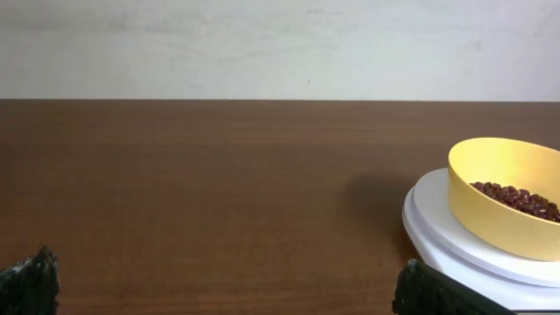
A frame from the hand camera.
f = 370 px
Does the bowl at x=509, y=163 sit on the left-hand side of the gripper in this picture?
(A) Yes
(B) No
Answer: (B)
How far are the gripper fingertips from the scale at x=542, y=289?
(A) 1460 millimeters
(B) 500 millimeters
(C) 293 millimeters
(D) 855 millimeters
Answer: (C)
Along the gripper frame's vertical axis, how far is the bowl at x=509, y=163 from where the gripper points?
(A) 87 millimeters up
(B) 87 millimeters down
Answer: (B)
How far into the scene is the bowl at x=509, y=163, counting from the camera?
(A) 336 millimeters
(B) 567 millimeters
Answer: (A)
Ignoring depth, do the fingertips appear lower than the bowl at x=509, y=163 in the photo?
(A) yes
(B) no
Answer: (A)
